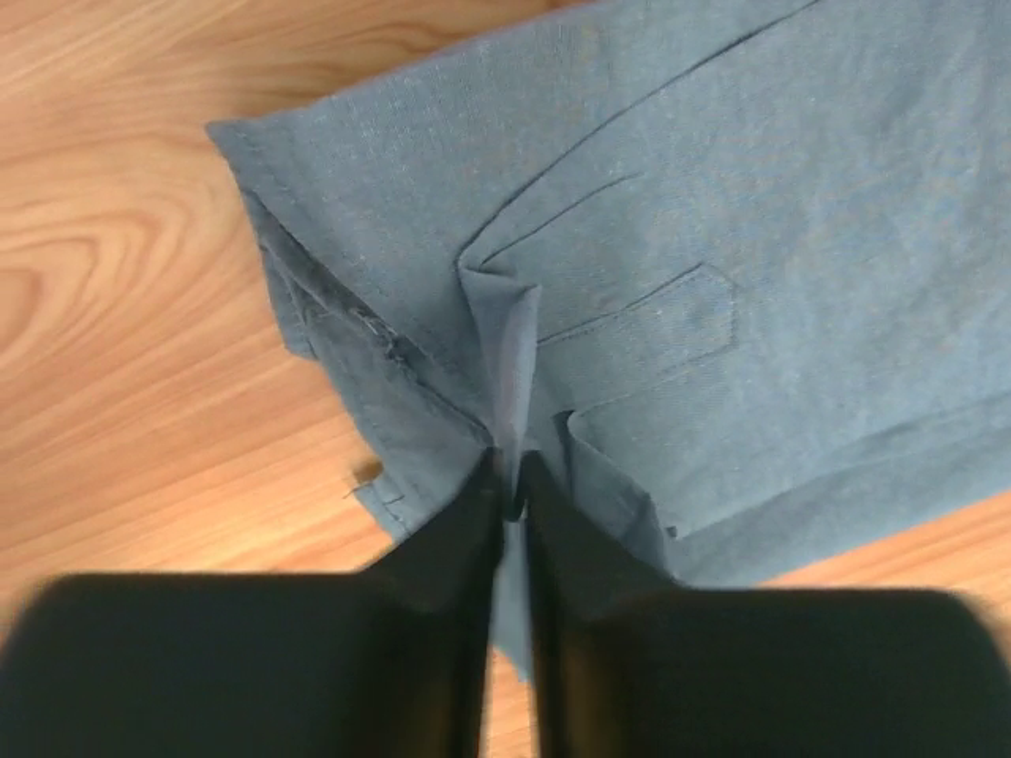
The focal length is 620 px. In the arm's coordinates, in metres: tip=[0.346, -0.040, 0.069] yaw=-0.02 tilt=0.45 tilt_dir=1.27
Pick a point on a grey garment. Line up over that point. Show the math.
Grey garment: at (749, 196)
Spot straight below the gripper: (494, 394)
Error right in the picture ≈ 0.070 m
Error up in the picture ≈ 0.057 m
Picture right, in the arm's axes = (cos(yaw), sin(yaw)) = (cos(-0.02), sin(-0.02)) = (1.000, -0.020)
Picture up, in the arm's axes = (-sin(yaw), cos(yaw)) = (0.020, 1.000)
Move = error right × picture right + error up × picture up = 0.070 × (1.000, -0.020) + 0.057 × (0.020, 1.000) = (0.071, 0.056) m
Target = tip + move = (0.346, -0.040) + (0.071, 0.056) = (0.417, 0.016) m
Distance to move = √(0.071² + 0.056²) = 0.090 m
Lined up before the move (within 0.02 m)? 0.090 ≥ 0.02, so no
